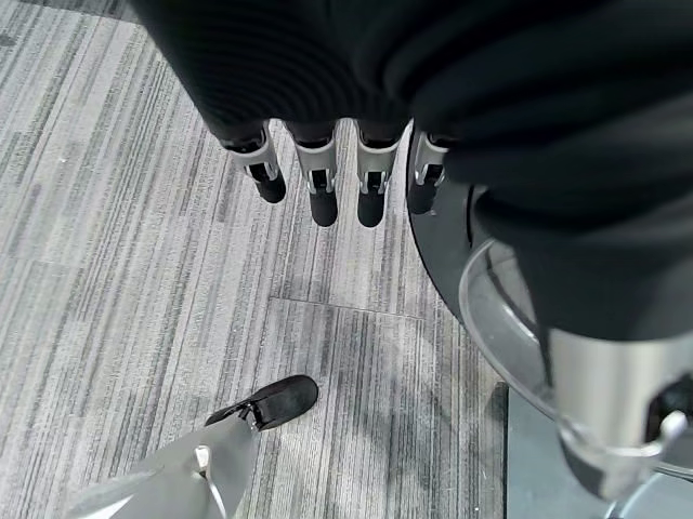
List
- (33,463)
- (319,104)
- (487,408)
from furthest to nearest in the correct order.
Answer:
(487,408) → (33,463) → (319,104)

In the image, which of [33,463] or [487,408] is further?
[487,408]

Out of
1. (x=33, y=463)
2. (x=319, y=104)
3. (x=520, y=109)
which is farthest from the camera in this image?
(x=33, y=463)

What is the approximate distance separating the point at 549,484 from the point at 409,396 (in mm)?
221

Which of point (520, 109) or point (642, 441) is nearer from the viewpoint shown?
point (520, 109)

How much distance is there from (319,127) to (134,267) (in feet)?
1.818

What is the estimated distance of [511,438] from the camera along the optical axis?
545 millimetres

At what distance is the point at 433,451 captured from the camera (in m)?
0.560

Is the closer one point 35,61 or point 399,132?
point 399,132

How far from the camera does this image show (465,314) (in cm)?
31.5

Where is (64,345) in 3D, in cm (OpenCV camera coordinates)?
(-41.9, 9.6, 48.6)

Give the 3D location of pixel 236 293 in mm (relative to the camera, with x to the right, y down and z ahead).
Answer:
(-194, 24, 554)

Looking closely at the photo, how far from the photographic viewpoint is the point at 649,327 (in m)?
0.064

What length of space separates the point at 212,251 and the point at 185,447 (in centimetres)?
35.2

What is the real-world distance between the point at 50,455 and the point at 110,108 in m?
0.554

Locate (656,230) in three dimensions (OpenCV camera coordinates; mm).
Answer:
(48, -8, 53)

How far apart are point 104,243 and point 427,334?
55.1 centimetres

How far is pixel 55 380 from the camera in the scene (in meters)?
0.474

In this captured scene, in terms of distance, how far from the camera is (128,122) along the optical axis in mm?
585

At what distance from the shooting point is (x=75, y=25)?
0.607 metres

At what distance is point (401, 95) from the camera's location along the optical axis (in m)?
0.063

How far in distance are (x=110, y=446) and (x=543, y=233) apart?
604mm

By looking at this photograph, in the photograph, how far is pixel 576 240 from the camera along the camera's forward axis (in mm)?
59
